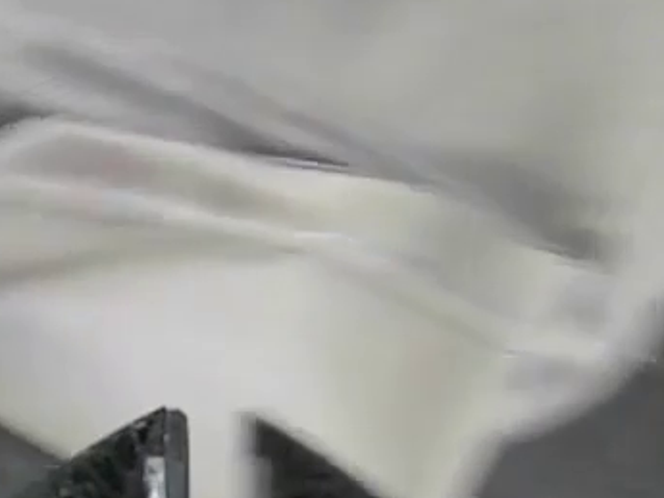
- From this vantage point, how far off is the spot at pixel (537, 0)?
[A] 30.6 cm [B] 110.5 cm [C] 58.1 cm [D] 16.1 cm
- [D]
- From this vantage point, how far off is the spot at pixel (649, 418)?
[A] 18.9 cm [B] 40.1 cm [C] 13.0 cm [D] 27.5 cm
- [A]
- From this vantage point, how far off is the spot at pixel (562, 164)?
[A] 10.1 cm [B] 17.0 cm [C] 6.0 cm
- [B]
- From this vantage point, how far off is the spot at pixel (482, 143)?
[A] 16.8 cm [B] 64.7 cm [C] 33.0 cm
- [A]
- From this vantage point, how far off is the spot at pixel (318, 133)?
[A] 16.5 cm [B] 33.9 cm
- [A]
